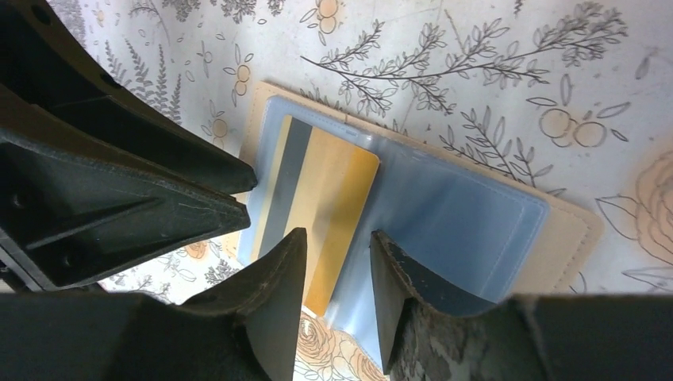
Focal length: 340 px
[request] Camera-to-point (450, 205) range? Measure in mm.
[reply] Roughly 134 mm
[request] Tell me the distance between the camera and point (314, 249). Measure in mm.
[reply] Roughly 169 mm
[request] Which has the lower depth value, point (560, 176) or point (255, 24)?
[reply] Point (560, 176)
